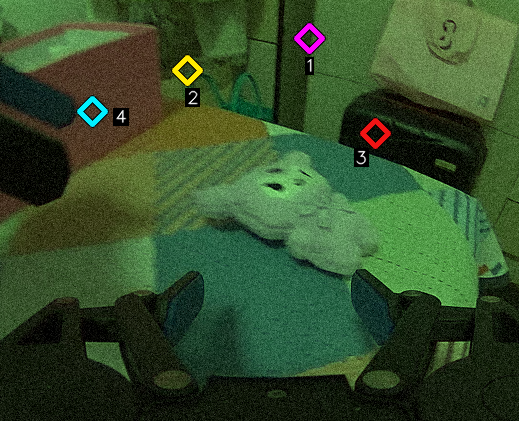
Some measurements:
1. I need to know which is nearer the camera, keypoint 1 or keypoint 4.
keypoint 4
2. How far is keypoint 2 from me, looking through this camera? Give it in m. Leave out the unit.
1.131
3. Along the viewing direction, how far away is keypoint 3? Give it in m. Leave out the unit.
0.771
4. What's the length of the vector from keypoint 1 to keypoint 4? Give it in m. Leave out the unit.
0.954
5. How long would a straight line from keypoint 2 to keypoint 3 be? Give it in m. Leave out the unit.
0.700
